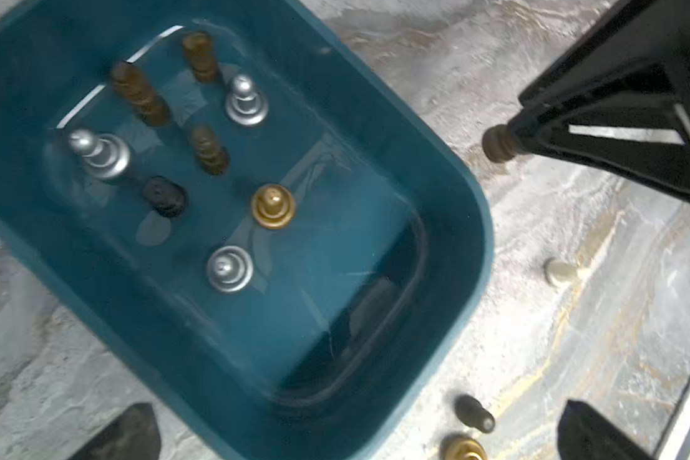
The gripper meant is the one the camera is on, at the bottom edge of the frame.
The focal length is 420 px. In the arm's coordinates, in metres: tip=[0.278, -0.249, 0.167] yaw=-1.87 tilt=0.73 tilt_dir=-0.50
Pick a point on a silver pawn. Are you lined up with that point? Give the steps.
Silver pawn: pixel (103, 152)
Where the gripper would land if it went straight down: (316, 351)
Error right in the picture ≈ -0.119 m
Error up in the picture ≈ 0.099 m
Picture right, in the arm's axes = (cos(yaw), sin(yaw)) = (cos(-1.87), sin(-1.87)) = (-0.295, -0.956)
Picture up, in the arm's axes = (-sin(yaw), cos(yaw)) = (0.956, -0.295)
Move = error right · picture right + error up · picture up = -0.119 · (-0.295, -0.956) + 0.099 · (0.956, -0.295) = (0.130, 0.085) m
New position = tip + move = (0.278, -0.249) + (0.130, 0.085) = (0.408, -0.164) m
Length of the move = √(0.130² + 0.085²) = 0.155 m
Lined up (within 0.02 m)? 0.155 ≥ 0.02, so no
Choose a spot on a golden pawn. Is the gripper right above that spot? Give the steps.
Golden pawn: pixel (273, 204)
Where the gripper would land if it went straight down: (316, 351)
Error right in the picture ≈ -0.027 m
Error up in the picture ≈ 0.075 m
Picture right, in the arm's axes = (cos(yaw), sin(yaw)) = (cos(-1.87), sin(-1.87)) = (-0.295, -0.956)
Picture up, in the arm's axes = (-sin(yaw), cos(yaw)) = (0.956, -0.295)
Move = error right · picture right + error up · picture up = -0.027 · (-0.295, -0.956) + 0.075 · (0.956, -0.295) = (0.080, 0.004) m
New position = tip + move = (0.278, -0.249) + (0.080, 0.004) = (0.358, -0.245) m
Length of the move = √(0.080² + 0.004²) = 0.080 m
Lined up (within 0.02 m)? 0.080 ≥ 0.02, so no
